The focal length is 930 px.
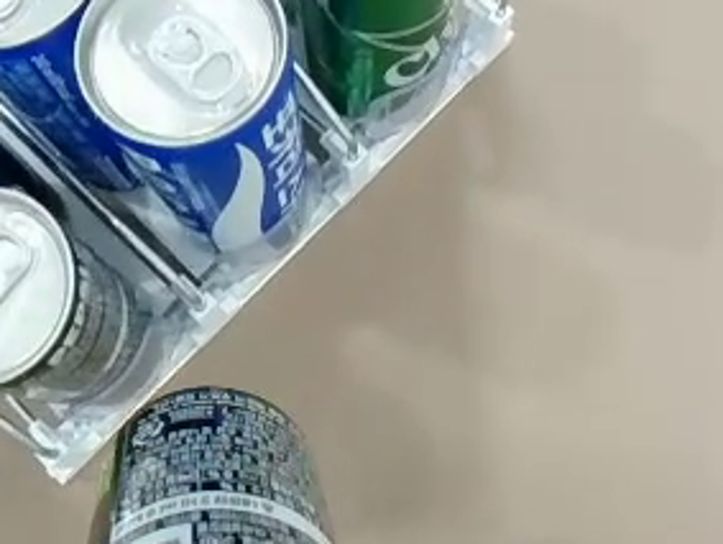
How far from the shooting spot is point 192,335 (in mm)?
337

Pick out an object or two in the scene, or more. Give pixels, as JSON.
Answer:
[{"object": "clear rack", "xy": [70, 448]}]

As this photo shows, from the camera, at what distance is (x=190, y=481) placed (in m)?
0.16

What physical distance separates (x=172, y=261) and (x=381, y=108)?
0.315 ft

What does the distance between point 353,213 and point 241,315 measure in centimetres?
5.8

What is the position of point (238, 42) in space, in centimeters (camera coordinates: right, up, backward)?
(-2.8, 5.6, -21.6)

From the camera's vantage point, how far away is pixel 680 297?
35.1 cm

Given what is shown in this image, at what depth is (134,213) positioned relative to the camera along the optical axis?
342 millimetres

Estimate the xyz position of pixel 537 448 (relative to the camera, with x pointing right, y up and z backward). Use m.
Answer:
(0.068, -0.065, -0.340)

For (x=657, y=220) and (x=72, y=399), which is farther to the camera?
(x=657, y=220)

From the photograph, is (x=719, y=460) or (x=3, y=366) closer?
(x=3, y=366)

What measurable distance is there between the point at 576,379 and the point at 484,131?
103 millimetres

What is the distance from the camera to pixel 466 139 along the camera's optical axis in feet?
1.19

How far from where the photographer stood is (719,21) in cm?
37.4

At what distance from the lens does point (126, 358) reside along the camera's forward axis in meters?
0.29

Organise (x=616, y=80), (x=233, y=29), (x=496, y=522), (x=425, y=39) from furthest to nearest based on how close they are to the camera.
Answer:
(x=616, y=80) → (x=496, y=522) → (x=425, y=39) → (x=233, y=29)

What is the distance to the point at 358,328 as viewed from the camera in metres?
0.35

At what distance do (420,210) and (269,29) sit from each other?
0.15 m
